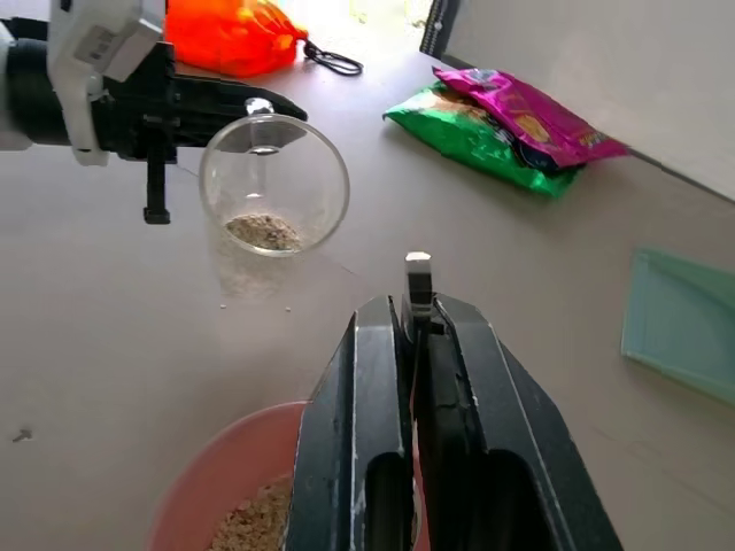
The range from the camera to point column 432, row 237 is 0.408 m.
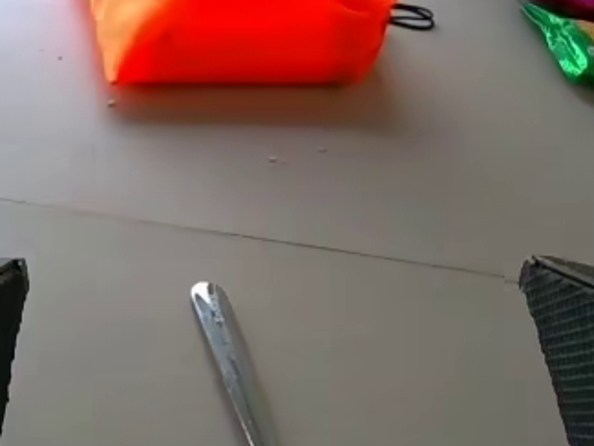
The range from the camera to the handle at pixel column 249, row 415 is 0.215 m.
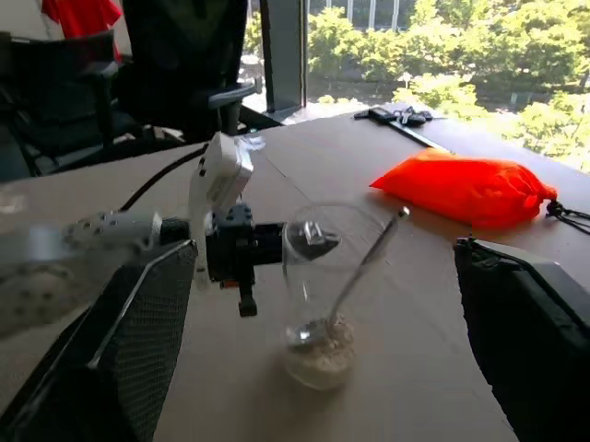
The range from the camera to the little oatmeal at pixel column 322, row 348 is 0.278 m.
